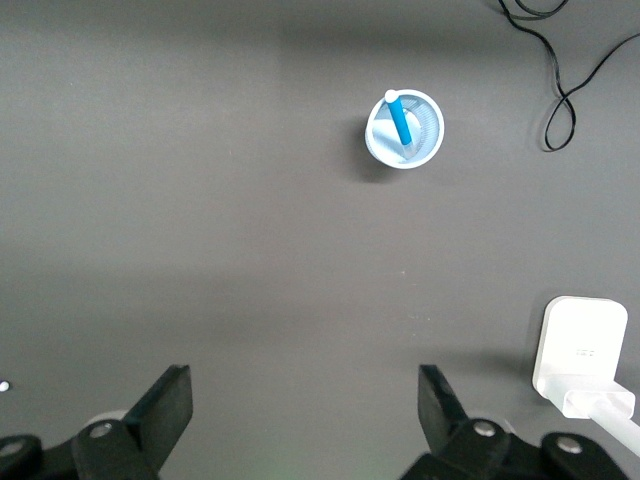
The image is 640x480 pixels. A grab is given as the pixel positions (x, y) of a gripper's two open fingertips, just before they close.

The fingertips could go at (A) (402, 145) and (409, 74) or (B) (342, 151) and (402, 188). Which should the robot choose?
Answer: A

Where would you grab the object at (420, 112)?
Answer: [[387, 87], [446, 130]]

